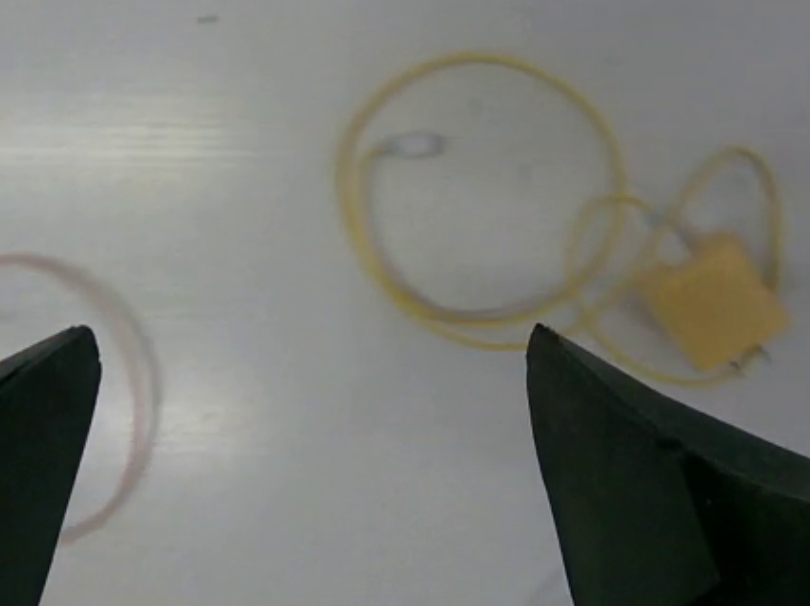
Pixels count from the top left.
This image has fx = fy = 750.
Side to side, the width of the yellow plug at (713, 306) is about 4.3 cm.
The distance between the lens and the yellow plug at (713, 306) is 30.8 cm.
